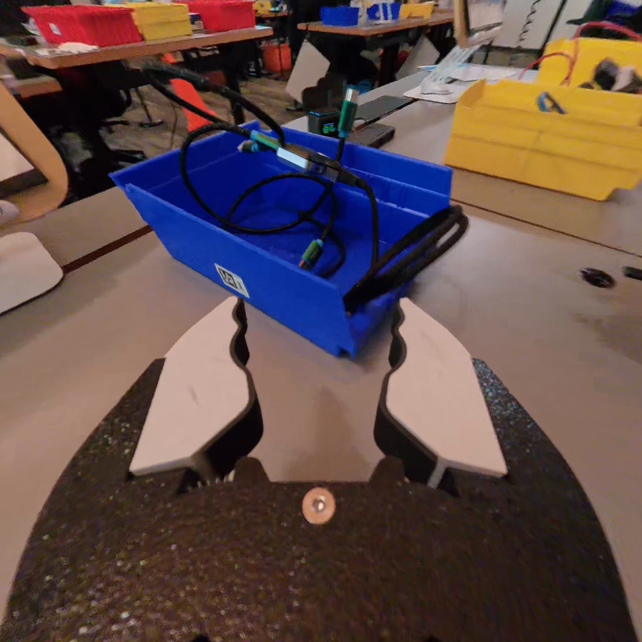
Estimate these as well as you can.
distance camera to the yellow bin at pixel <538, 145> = 43 cm
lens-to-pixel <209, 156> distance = 34 cm
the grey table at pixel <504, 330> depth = 28 cm
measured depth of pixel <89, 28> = 110 cm
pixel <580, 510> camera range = 5 cm
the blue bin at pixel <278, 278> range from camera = 21 cm
